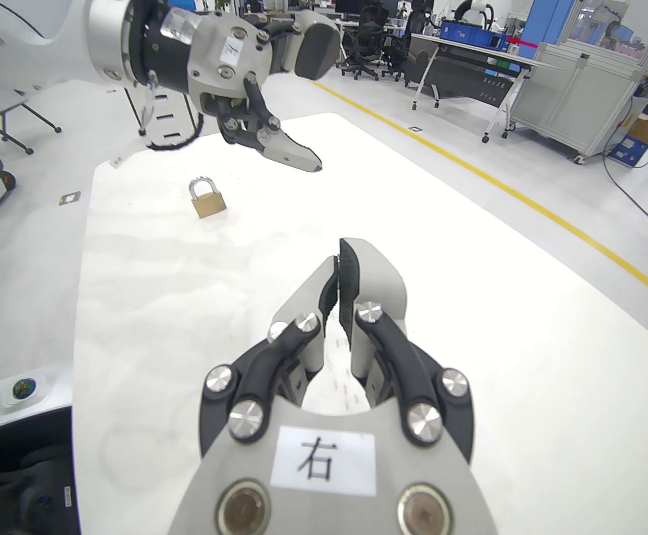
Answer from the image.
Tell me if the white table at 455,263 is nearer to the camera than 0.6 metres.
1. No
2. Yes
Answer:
2
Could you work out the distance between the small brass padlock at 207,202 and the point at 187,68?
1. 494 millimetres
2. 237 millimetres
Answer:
2
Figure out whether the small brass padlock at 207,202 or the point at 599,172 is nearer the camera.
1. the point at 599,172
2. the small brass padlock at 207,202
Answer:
2
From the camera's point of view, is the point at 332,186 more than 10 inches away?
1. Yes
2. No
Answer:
1
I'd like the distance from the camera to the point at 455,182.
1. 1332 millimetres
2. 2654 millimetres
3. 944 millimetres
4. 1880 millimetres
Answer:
4
